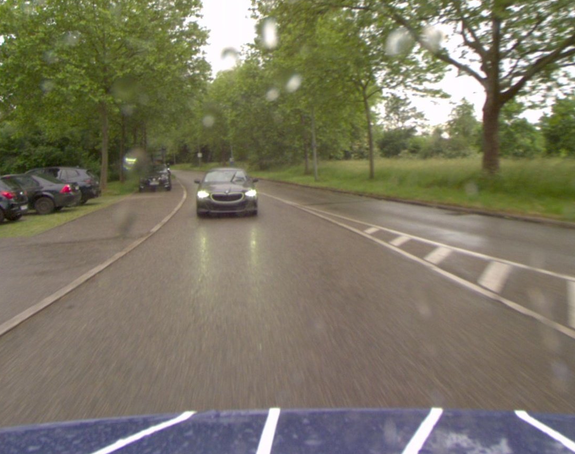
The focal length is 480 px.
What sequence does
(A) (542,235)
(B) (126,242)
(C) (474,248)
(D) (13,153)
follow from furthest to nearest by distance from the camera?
(D) (13,153), (B) (126,242), (A) (542,235), (C) (474,248)

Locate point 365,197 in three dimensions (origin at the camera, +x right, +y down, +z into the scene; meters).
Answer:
(3.29, -1.30, 20.48)

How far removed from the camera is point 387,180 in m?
24.2

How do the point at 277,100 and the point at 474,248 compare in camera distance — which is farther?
the point at 277,100

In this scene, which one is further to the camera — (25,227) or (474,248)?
(25,227)

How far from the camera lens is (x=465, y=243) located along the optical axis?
31.2 feet

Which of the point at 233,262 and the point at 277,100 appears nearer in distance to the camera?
the point at 233,262

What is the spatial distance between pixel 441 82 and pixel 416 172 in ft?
21.7

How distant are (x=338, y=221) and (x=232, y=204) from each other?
315 centimetres

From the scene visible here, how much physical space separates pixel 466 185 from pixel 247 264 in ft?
38.2

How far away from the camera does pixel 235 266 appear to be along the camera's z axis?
828cm

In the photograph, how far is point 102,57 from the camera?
2321cm

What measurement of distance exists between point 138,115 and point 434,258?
112ft

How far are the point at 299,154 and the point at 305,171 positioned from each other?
10615 mm

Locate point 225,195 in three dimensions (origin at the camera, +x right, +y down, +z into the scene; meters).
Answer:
(-1.85, -0.98, 14.22)

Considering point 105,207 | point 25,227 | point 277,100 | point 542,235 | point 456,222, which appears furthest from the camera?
point 277,100

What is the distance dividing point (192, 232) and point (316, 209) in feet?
18.0

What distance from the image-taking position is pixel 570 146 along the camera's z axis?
2219 inches

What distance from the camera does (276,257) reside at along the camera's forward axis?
8762mm

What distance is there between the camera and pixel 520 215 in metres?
11.9

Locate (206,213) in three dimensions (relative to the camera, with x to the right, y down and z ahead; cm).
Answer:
(-238, -44, 1412)

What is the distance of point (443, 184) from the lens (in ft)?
61.5

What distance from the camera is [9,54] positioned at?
809 inches
